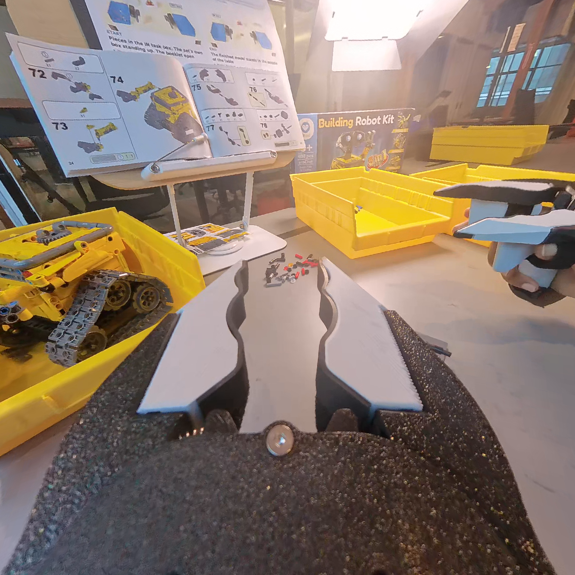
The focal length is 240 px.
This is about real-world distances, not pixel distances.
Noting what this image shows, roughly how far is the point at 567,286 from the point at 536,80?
22.275 ft

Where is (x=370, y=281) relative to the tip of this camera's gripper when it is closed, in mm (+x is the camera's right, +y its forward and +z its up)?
(128, 221, -5)

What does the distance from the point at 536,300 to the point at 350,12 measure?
0.677 meters

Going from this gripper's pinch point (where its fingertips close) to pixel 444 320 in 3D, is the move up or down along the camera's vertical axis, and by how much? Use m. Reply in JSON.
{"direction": "down", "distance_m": 0.055}

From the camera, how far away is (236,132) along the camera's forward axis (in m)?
0.380

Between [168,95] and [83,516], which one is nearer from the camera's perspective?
[83,516]

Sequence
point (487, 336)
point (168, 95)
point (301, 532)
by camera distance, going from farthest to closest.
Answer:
point (168, 95) → point (487, 336) → point (301, 532)

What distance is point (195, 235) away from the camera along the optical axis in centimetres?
55.6

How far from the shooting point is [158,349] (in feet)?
0.256

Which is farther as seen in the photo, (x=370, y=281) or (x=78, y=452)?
(x=370, y=281)

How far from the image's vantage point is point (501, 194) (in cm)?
25.6

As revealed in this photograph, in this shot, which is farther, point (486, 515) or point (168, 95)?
point (168, 95)

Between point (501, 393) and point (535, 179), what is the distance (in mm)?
229

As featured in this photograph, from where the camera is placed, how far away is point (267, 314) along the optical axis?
319mm

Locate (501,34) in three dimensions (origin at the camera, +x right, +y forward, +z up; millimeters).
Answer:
(3464, 3905, 4094)

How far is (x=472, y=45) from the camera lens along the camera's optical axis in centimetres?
276.3

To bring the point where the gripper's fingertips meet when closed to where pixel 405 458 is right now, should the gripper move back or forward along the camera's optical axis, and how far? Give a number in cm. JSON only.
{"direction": "back", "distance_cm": 10.3}

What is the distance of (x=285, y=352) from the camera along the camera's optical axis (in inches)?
10.44

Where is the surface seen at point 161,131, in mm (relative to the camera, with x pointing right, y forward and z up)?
(-169, 322, 209)

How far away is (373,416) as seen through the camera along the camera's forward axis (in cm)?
6.3

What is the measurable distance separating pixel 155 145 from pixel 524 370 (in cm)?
49.4

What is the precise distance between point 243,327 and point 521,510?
27.4 centimetres

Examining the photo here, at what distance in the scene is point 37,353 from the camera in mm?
271

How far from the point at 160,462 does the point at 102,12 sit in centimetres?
49.0

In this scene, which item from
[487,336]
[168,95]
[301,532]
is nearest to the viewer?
[301,532]

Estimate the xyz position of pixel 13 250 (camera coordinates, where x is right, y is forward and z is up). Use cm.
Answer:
(-25.7, 22.6, 3.5)

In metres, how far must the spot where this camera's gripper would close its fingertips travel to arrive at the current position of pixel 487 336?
0.265
